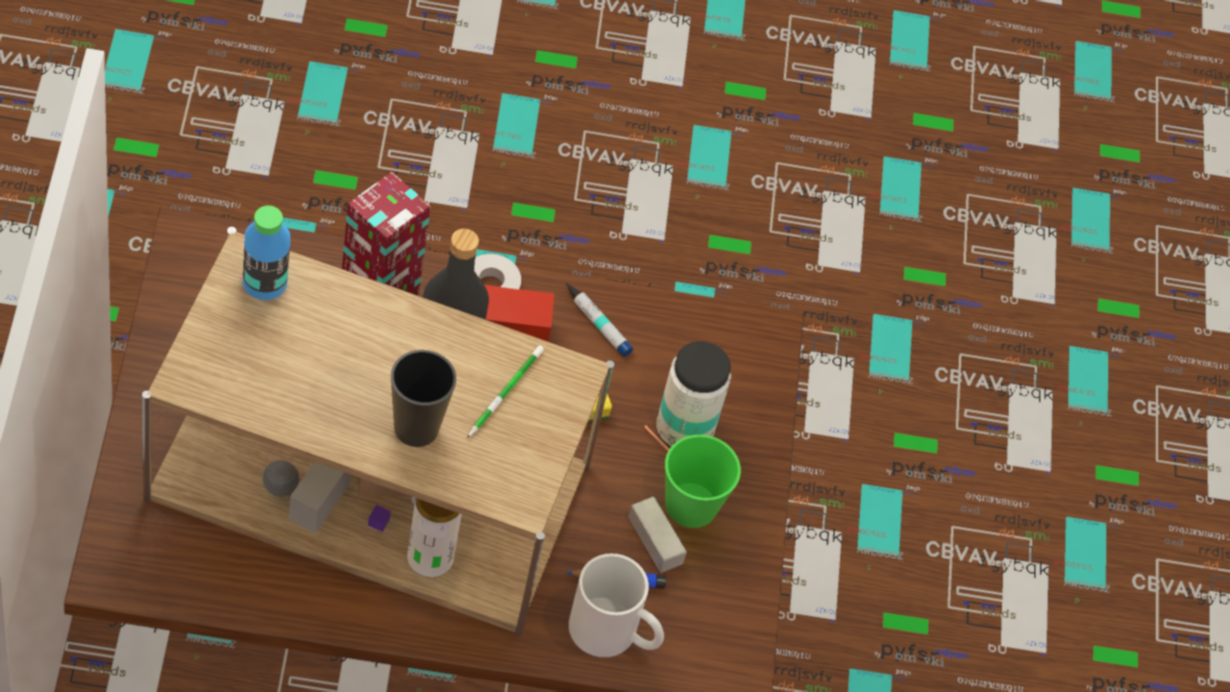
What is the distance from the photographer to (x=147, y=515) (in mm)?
3343

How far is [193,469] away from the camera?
3368 millimetres

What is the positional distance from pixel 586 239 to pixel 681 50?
0.412 metres

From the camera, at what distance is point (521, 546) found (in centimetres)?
336.9

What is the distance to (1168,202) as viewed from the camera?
4573mm

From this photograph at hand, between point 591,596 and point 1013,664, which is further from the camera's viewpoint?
point 1013,664

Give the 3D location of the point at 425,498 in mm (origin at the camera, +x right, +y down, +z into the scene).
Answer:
(-206, 165, 3150)

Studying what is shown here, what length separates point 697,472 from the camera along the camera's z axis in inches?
135.57

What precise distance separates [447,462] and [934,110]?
167.7cm

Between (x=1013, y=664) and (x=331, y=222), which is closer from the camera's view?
(x=1013, y=664)

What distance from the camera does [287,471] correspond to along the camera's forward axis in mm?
3335

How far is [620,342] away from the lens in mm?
3541

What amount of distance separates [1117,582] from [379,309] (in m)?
1.392

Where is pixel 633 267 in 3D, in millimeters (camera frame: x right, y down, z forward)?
(28, -118, 4368)

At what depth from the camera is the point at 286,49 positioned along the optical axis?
450.9 centimetres

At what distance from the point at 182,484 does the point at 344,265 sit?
33.1 cm

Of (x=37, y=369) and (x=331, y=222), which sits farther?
(x=331, y=222)
